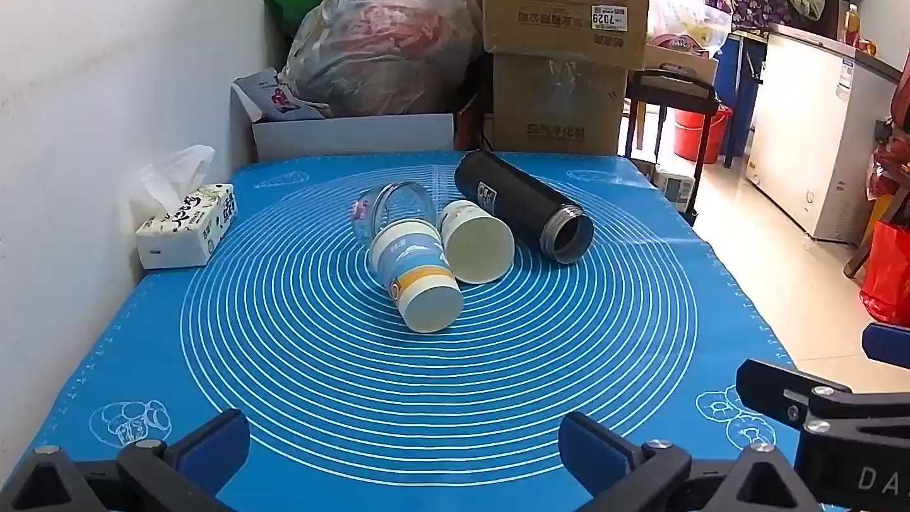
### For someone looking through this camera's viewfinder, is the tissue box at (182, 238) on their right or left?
left

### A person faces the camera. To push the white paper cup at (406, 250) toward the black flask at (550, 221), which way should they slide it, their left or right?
left

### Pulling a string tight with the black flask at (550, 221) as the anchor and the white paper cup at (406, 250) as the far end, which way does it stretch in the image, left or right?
left

